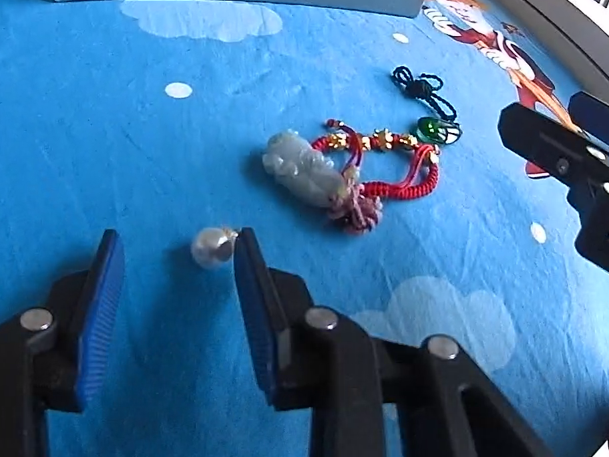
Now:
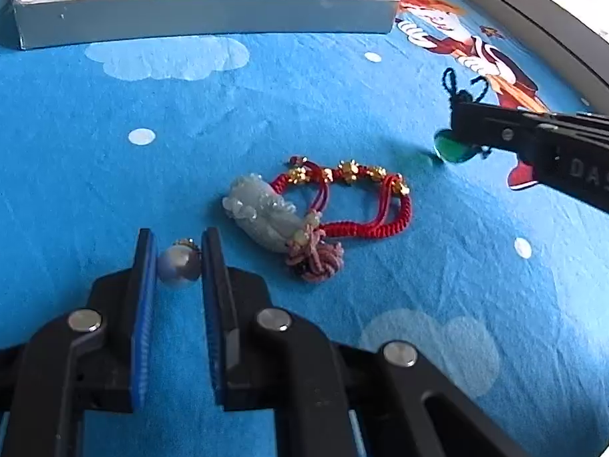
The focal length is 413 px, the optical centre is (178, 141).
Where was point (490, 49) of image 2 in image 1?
[511, 45]
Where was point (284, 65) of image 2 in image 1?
[316, 36]
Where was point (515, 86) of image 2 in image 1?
[534, 82]
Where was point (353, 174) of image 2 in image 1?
[388, 143]
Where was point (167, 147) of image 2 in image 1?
[204, 102]
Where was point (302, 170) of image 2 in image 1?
[341, 135]
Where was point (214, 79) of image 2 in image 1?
[249, 42]
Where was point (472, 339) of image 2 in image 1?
[492, 313]
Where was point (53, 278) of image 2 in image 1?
[86, 222]
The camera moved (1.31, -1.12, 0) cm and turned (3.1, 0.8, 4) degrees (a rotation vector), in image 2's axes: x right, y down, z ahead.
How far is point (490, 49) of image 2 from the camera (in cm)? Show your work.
Same point in image 1: (511, 45)
Lens distortion: too large to triangulate
Estimated depth ≈ 31.3 cm
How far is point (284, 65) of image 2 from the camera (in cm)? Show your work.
Same point in image 1: (316, 36)
Lens distortion: too large to triangulate
Estimated depth ≈ 25.1 cm
